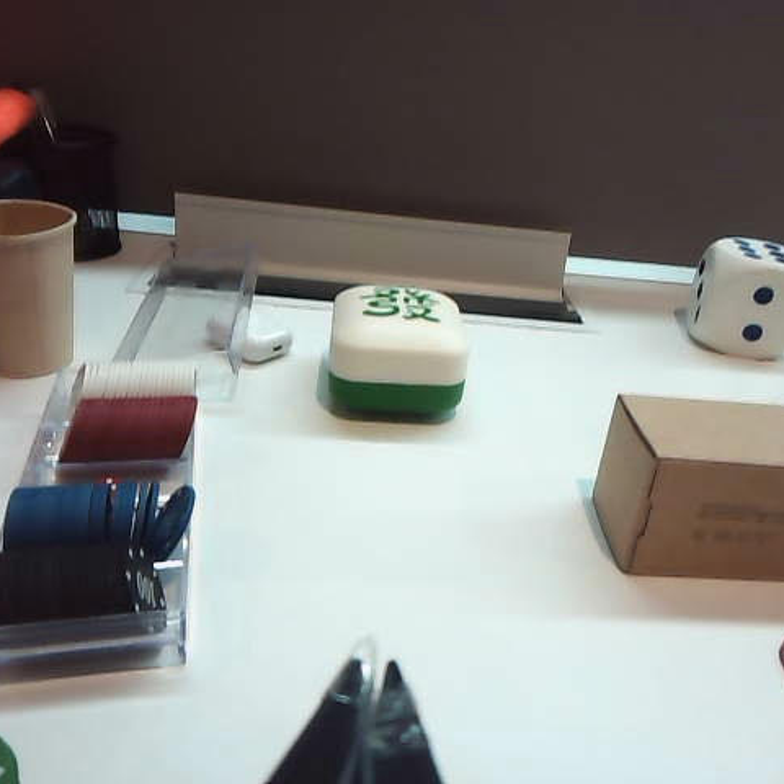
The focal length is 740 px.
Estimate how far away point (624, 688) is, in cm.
30.4
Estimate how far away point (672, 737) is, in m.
0.29
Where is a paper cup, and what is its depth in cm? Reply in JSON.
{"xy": [7, 286], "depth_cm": 43.2}
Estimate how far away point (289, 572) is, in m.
0.34
